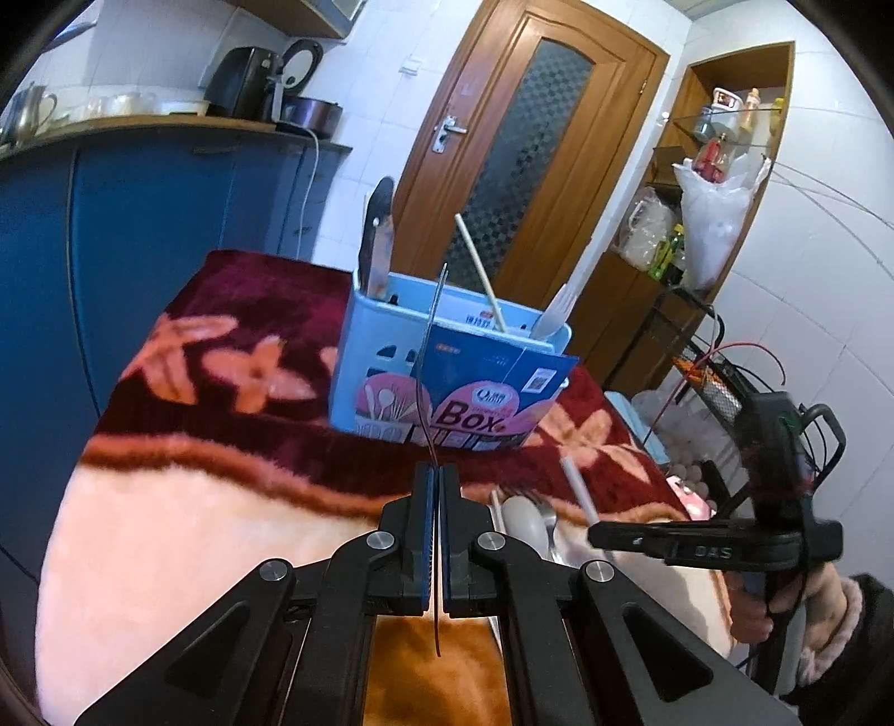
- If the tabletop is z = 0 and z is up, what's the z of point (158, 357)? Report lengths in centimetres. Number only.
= 0.0
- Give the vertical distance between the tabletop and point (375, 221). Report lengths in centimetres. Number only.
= 15.0
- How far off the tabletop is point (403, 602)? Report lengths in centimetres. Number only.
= 11.1
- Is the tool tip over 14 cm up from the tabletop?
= no
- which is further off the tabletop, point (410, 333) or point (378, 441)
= point (410, 333)
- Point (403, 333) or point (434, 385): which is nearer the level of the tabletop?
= point (434, 385)
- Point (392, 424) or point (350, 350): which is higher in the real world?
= point (350, 350)
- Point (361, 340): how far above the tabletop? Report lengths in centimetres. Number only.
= 7.6
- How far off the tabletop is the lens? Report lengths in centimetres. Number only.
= 18.7
